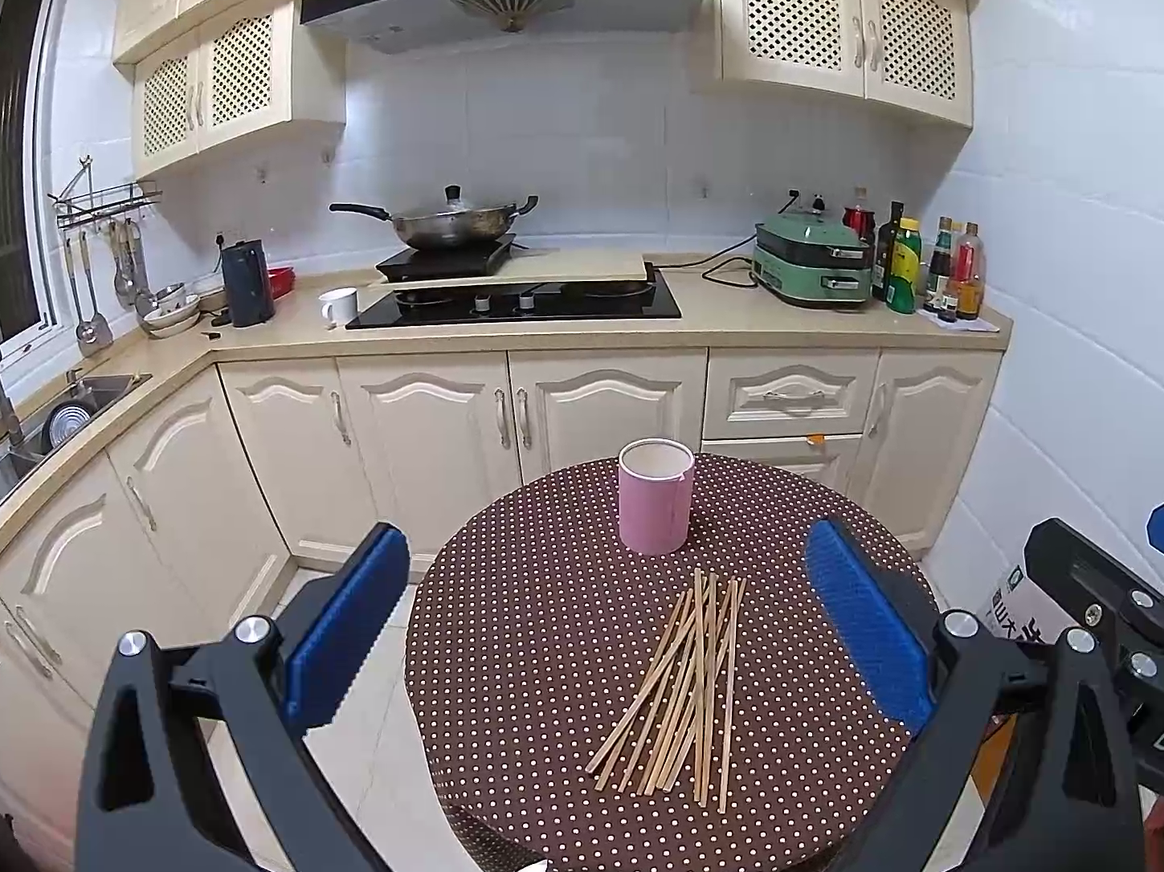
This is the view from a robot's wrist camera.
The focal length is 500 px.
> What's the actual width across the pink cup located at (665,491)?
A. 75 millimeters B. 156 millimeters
A
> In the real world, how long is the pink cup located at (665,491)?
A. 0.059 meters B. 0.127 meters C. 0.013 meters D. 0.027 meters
B
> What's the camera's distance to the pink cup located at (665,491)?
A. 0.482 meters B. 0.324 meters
A
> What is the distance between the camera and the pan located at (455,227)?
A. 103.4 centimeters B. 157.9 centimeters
A
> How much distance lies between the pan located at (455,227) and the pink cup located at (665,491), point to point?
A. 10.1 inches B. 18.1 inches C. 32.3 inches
C
